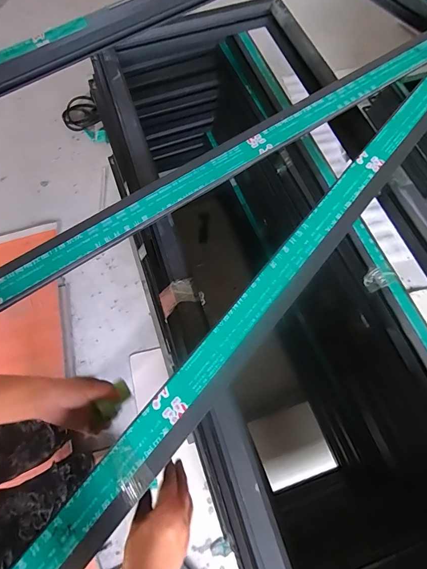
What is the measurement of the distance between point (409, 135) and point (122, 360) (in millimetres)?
1152

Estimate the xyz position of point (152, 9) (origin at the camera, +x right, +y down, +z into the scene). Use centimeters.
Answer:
(-15.6, -71.6, 75.0)

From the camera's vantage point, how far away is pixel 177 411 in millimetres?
490

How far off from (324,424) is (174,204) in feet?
3.40

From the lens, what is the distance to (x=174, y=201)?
576 mm

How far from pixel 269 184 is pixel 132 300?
709mm

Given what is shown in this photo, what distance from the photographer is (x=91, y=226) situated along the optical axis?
552 mm

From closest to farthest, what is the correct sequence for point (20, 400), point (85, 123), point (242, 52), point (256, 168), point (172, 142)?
1. point (20, 400)
2. point (242, 52)
3. point (256, 168)
4. point (172, 142)
5. point (85, 123)

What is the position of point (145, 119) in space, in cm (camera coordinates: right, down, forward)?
(-25.5, -62.2, 113.8)

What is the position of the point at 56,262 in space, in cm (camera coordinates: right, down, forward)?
(-26.7, -4.2, 52.9)

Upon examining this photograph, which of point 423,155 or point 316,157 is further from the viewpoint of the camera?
point 423,155

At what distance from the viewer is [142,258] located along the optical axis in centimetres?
122.2

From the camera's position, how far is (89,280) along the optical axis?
1.39 metres

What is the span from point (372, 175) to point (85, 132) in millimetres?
1464

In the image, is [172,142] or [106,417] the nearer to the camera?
[106,417]

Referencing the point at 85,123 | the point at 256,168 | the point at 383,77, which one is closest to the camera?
the point at 383,77

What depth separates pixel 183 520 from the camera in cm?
47.7

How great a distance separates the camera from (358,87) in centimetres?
68.0

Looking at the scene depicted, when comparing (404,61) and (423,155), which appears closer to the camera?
(404,61)

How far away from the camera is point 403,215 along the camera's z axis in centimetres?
72.9

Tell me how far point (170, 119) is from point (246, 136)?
0.70 metres

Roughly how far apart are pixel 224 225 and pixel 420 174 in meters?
0.84

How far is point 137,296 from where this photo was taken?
4.491 ft
